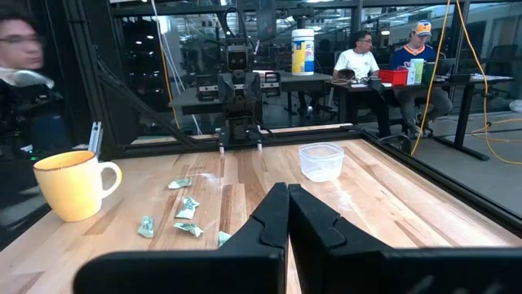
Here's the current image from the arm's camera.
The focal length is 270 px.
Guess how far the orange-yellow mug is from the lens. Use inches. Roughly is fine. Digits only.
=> 16
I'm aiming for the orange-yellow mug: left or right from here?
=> left
